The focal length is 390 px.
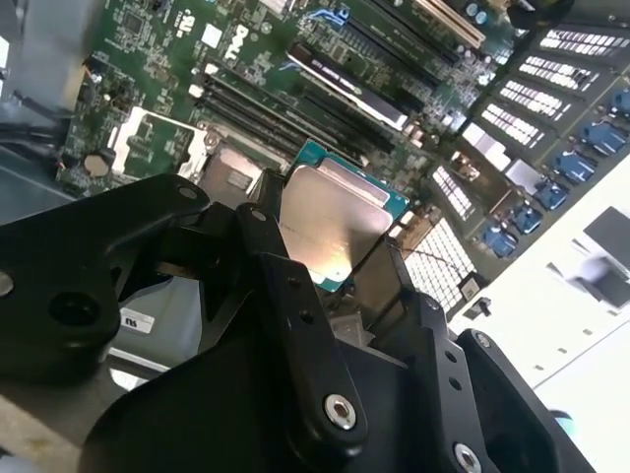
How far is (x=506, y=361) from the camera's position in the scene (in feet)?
0.35

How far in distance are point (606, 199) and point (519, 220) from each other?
52mm

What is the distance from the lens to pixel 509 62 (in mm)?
306

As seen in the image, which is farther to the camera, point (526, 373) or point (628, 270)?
point (526, 373)

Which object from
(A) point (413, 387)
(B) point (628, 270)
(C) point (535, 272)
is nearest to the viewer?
(A) point (413, 387)

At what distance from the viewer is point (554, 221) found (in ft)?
0.71

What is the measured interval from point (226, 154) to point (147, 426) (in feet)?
1.00

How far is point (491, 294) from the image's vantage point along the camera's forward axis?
0.24 metres

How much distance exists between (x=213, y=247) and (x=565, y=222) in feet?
0.64

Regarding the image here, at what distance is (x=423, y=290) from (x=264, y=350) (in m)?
0.26

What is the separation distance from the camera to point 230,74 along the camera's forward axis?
30.8cm

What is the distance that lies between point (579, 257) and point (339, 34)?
354 mm

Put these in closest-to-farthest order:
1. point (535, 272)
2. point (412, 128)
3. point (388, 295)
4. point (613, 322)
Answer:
point (388, 295) → point (535, 272) → point (412, 128) → point (613, 322)

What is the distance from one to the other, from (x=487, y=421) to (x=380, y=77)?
276 mm

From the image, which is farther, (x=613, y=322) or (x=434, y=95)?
(x=613, y=322)

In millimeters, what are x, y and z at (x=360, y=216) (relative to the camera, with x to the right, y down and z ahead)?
(17, -7, 142)

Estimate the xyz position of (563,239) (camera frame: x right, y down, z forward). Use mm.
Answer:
(140, 2, 217)

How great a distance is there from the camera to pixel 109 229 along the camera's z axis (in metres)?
0.08

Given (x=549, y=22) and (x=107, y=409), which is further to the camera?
(x=549, y=22)

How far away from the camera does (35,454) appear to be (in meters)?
0.05

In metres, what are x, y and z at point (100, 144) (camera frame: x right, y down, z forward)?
(-0.187, -0.080, 0.338)

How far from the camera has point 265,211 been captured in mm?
116

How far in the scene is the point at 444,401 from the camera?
0.247 ft
